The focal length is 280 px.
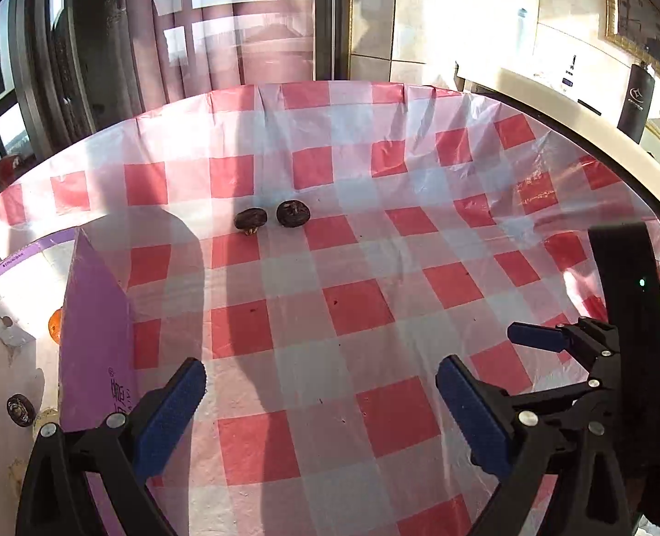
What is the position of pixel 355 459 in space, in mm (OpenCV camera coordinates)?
(19, 139, 173)

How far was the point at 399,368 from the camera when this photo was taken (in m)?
0.225

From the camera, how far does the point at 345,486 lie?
15.8 cm

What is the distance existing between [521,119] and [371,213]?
29.2 cm

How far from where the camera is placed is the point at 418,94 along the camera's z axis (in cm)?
32.7

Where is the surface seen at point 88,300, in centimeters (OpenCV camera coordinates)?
(-17.9, 2.2, 15.4)

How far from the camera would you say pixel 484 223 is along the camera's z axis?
37.1 centimetres

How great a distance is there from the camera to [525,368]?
219 millimetres

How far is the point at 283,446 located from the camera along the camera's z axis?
179 mm

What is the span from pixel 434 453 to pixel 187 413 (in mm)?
184

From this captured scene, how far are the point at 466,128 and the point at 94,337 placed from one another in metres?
0.506

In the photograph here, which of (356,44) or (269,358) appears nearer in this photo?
(269,358)

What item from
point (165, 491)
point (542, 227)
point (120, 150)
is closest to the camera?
point (165, 491)

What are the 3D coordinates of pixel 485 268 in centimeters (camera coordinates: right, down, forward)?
(18.8, -0.1, 30.9)

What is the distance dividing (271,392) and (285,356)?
0.035m

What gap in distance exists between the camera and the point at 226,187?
1.072 ft

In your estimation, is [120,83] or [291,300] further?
[120,83]

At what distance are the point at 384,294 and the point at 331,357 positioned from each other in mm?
86

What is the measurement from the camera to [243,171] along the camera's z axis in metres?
0.323

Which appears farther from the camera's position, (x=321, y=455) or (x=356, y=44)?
(x=356, y=44)

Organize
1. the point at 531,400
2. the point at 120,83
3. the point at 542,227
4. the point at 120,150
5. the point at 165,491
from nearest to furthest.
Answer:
1. the point at 531,400
2. the point at 165,491
3. the point at 120,150
4. the point at 542,227
5. the point at 120,83

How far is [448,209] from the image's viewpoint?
38.4cm

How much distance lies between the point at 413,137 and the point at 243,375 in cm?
36.9
